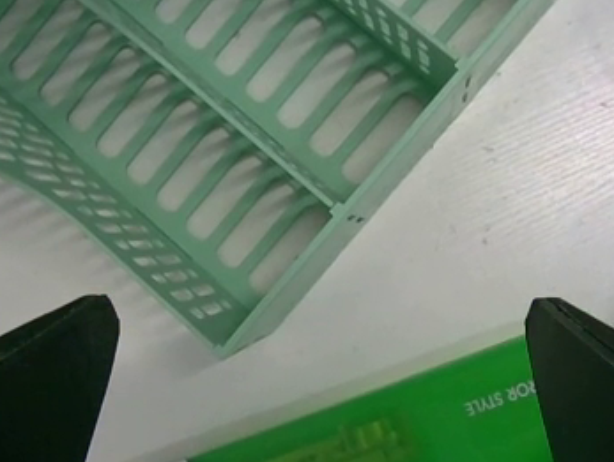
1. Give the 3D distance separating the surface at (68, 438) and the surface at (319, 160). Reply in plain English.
About 26.2 cm.
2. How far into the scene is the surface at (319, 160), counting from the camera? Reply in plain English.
Somewhere near 37.4 cm.
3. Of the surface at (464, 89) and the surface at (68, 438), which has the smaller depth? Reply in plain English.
The surface at (68, 438).
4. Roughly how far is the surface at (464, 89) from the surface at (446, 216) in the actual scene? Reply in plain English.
About 7.6 cm, straight-line.
